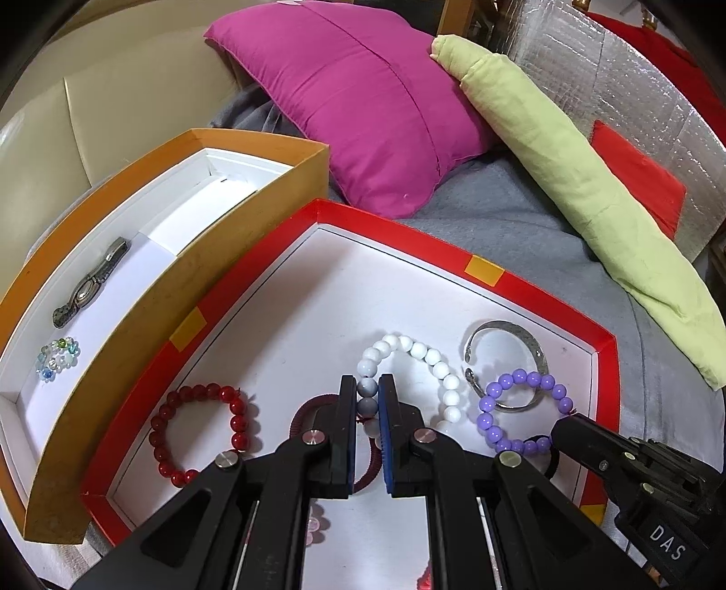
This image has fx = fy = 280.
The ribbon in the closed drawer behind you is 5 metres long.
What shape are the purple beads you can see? Round
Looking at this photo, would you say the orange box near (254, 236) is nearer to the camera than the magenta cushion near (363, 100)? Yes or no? yes
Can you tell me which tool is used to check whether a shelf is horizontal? A spirit level
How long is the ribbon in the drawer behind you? The ribbon is 5 metres long.
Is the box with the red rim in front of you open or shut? The box with the red rim is open.
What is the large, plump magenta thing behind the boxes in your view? A cushion
